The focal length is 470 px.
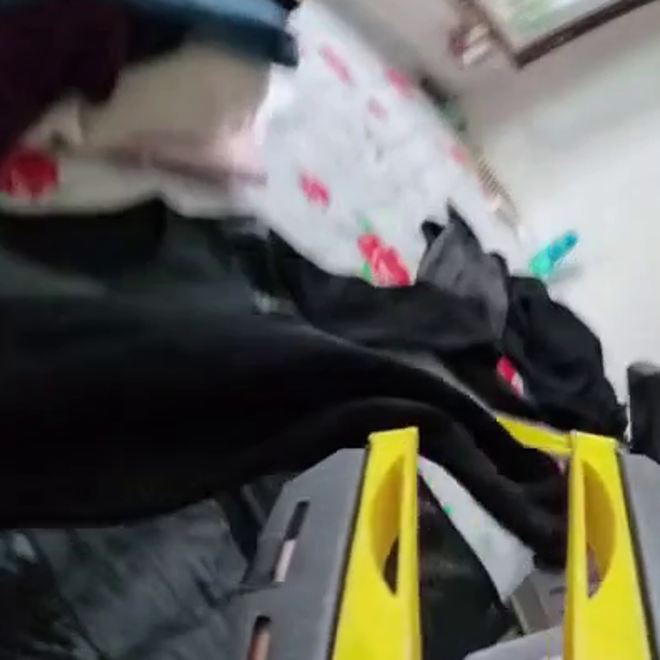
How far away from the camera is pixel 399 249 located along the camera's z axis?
1023mm

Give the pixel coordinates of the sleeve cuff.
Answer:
[482,447]

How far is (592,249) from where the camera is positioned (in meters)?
1.909

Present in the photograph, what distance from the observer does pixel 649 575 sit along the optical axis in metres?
0.058

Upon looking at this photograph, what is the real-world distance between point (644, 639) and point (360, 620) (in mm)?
47

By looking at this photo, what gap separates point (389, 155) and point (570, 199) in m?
1.175

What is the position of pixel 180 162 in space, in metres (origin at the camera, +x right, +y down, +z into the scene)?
(-0.205, -0.220, 0.618)

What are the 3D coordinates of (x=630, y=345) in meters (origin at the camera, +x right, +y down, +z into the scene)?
(1.269, 0.022, 1.729)

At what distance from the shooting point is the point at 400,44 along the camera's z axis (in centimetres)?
213.3

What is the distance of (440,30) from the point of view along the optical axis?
2.098 metres

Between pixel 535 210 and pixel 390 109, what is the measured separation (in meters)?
0.954

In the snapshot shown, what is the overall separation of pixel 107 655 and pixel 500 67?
2724 mm

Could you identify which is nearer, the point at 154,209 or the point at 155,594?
the point at 155,594

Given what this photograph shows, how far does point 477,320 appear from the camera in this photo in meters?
0.914

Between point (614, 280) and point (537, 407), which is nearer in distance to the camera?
point (537, 407)

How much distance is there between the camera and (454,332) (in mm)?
858

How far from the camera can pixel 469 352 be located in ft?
2.889

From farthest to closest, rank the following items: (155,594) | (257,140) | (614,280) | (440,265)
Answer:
1. (614,280)
2. (440,265)
3. (257,140)
4. (155,594)
